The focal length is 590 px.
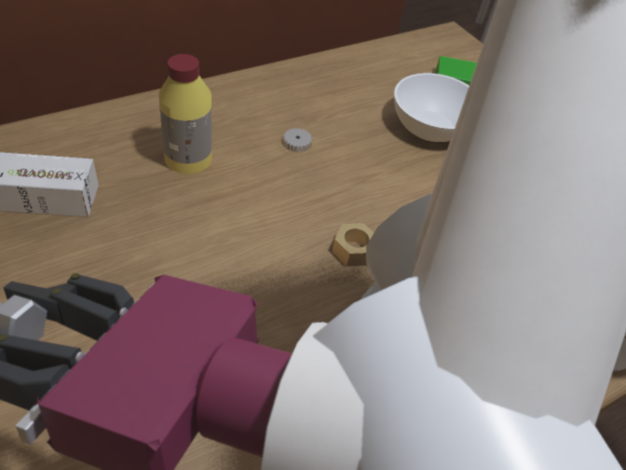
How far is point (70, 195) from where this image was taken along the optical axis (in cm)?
56.4

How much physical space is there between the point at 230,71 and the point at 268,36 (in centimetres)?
8.2

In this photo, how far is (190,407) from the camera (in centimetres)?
25.0

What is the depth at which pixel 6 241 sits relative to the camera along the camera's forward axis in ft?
1.820

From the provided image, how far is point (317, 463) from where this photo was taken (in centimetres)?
21.7

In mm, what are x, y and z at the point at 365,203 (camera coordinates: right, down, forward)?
(57, -34, 647)

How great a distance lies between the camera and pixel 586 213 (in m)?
0.201

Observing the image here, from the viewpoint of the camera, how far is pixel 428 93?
76.4 centimetres

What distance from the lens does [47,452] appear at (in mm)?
432

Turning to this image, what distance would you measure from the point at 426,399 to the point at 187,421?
0.105 metres

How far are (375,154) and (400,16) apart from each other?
0.467 metres

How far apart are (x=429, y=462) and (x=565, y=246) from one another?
8.4 centimetres

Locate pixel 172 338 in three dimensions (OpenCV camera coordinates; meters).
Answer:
(-0.066, 0.049, 0.276)

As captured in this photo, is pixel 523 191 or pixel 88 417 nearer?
pixel 523 191

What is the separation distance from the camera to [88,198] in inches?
22.99
